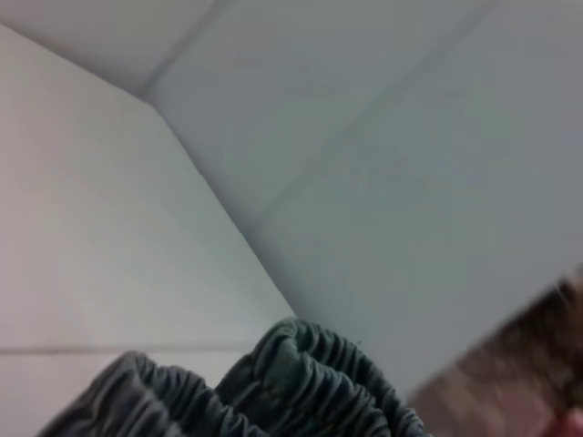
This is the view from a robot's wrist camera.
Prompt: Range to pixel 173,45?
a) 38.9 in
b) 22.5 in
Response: a

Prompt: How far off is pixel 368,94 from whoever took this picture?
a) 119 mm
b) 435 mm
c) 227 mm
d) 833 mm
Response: d

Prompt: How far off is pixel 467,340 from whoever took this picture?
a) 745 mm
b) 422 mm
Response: a

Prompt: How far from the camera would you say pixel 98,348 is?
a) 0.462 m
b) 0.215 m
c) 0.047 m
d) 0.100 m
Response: a

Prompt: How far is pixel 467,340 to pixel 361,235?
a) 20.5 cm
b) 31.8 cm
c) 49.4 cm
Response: a

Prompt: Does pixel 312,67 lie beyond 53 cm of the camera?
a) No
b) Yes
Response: b

